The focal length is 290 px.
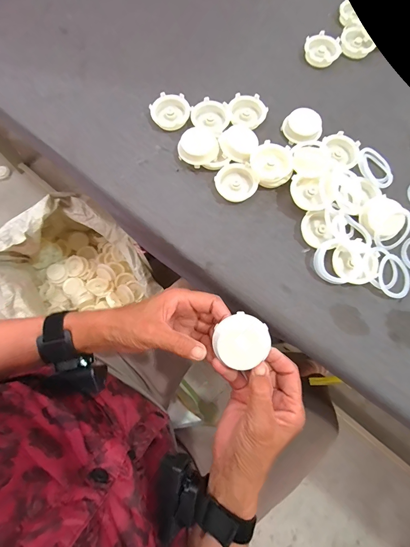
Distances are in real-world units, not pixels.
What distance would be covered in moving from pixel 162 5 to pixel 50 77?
0.760 ft

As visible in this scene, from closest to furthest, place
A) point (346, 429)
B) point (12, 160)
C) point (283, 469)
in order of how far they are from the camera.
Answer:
point (283, 469) → point (346, 429) → point (12, 160)

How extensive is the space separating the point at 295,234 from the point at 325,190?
0.220ft

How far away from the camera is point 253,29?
509 mm

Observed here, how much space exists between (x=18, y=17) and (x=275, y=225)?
0.61 meters

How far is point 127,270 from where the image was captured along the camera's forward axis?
0.84 meters

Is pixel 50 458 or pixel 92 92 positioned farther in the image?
pixel 92 92

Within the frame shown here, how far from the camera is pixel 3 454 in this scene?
0.20 meters

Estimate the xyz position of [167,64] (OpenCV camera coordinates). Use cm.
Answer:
(-6.0, -33.8, 46.4)

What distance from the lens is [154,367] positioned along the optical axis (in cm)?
49.3

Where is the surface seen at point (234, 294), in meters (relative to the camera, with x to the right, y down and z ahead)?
(0.039, 0.027, 0.376)

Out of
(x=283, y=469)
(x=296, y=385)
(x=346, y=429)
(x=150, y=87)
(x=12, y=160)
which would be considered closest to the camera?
(x=296, y=385)

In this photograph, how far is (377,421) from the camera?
930 millimetres

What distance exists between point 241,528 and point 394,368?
25.1 centimetres

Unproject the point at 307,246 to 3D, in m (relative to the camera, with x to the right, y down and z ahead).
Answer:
(0.141, -0.037, 0.395)

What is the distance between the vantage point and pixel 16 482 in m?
0.19

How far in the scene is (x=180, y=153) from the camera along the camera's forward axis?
1.367ft

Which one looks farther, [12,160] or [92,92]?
[12,160]

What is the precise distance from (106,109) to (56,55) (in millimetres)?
159

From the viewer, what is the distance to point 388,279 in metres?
0.38

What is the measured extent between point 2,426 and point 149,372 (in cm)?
28.2

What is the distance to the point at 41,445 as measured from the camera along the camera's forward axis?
22.6 cm
